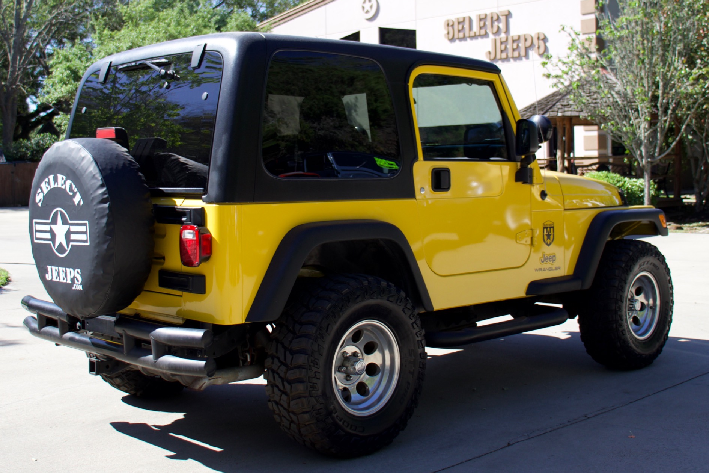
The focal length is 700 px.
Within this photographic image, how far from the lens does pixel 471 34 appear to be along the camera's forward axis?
76.1ft

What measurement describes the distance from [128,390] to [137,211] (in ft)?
6.17

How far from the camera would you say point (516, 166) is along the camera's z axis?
4.88m

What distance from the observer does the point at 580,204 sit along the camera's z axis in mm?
5325

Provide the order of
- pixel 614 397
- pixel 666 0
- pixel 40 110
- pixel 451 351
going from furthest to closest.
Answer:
1. pixel 40 110
2. pixel 666 0
3. pixel 451 351
4. pixel 614 397

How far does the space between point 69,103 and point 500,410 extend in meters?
33.3

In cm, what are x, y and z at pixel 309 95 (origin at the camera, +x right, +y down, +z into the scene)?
(-24, -76, 382)

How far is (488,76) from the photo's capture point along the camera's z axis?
4872mm

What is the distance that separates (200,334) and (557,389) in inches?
115

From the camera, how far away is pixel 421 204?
13.9ft

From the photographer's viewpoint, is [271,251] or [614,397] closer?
[271,251]

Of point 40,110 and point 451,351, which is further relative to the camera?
point 40,110

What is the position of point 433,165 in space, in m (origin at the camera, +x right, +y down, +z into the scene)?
(0.49, -0.44, 4.34)

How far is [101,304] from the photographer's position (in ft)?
11.5

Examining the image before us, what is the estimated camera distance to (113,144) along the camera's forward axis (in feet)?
12.0

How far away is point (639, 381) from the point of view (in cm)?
529

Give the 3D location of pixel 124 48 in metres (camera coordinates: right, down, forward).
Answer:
(-8.23, -6.73, 25.20)

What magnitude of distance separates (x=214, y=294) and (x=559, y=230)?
9.10ft

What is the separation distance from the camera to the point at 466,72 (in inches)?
185

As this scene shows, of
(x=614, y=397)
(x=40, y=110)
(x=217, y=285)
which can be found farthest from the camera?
(x=40, y=110)

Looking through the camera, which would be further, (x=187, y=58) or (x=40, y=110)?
(x=40, y=110)

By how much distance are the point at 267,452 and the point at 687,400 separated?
9.45 ft

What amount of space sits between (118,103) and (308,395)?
2.14m
